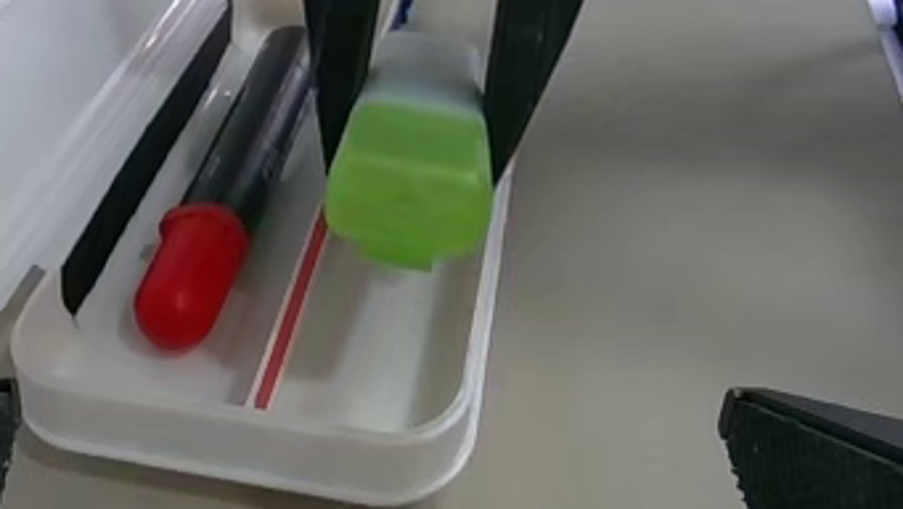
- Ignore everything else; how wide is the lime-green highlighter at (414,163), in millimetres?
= 26
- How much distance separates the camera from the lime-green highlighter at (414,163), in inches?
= 7.1
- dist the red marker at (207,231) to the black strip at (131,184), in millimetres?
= 29
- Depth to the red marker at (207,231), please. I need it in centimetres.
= 21.4
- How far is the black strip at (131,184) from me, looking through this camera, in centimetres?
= 23.2
